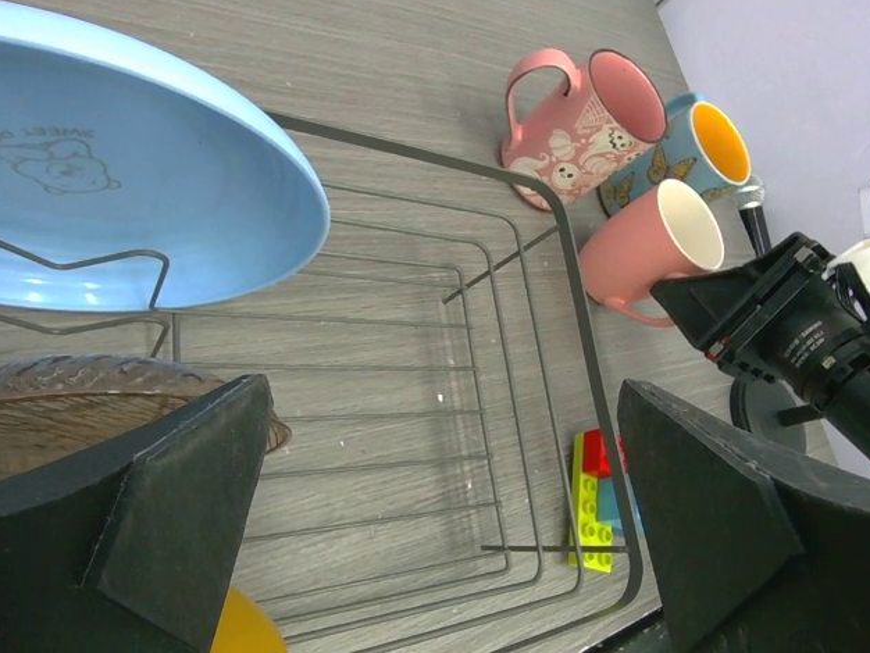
how far from the plain salmon mug at (x=659, y=242) are the gripper tips right now
Use centimetres.
Answer:
around 35.8 centimetres
The dish rack at (x=410, y=520): still ahead of the fingertips after they advance 5 centimetres in the direction they face? (Y/N)
Answer:
Y
Would you say the light blue plate at (x=53, y=139) is less than 10 centimetres from the gripper's fingertips? (Y/N)
Answer:
N
Does the dish rack at (x=410, y=520) lie left or right of the jaws?
Answer:
left
